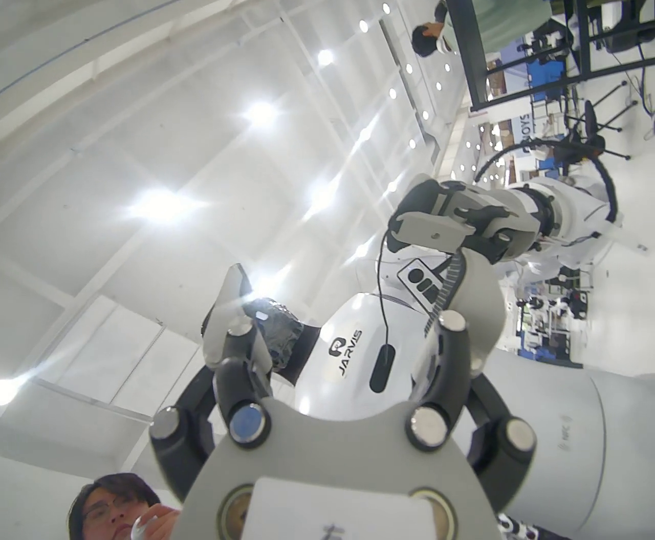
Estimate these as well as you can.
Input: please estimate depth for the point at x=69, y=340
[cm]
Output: 309 centimeters
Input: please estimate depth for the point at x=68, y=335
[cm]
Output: 308 centimeters
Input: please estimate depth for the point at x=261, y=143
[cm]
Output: 381 centimeters
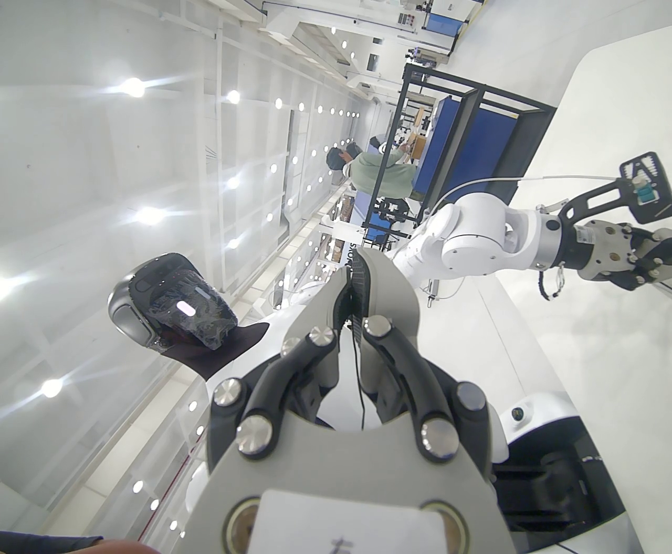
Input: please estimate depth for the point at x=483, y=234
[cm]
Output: 32 centimeters
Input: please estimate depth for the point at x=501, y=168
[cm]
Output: 149 centimeters
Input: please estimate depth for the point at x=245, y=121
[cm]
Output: 456 centimeters
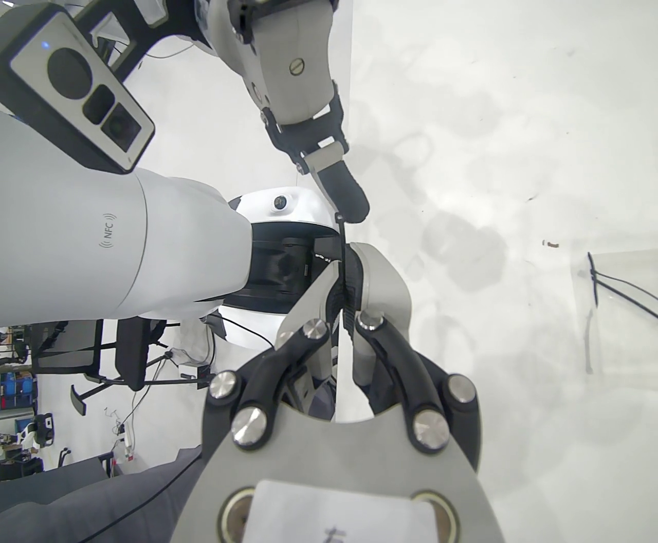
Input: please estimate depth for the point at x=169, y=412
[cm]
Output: 176 centimeters
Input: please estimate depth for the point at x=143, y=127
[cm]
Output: 12 centimeters
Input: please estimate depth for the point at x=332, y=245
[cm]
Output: 76 centimeters
